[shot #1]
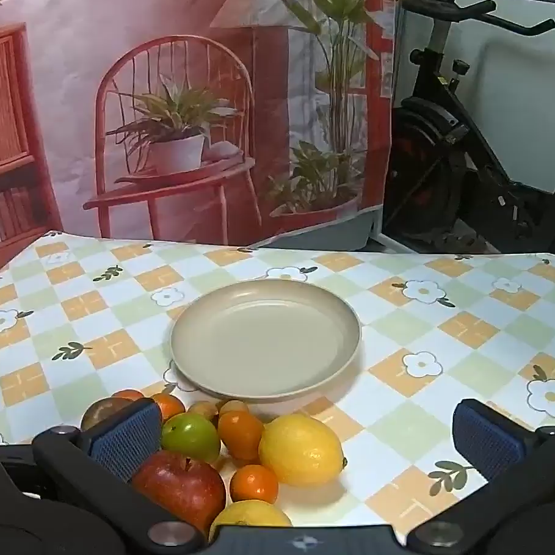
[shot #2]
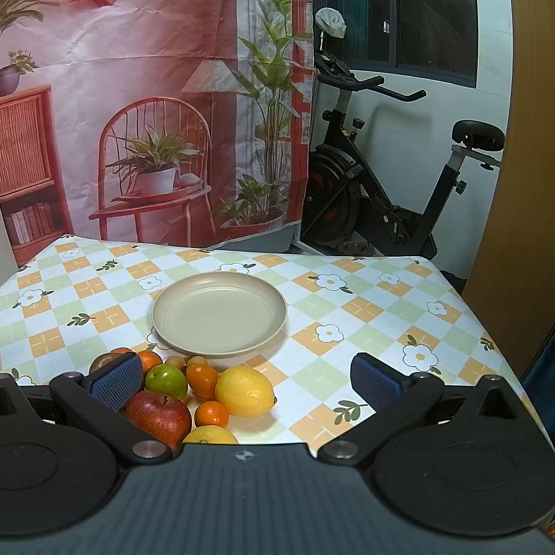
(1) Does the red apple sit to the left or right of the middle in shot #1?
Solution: left
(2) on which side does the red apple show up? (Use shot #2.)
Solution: left
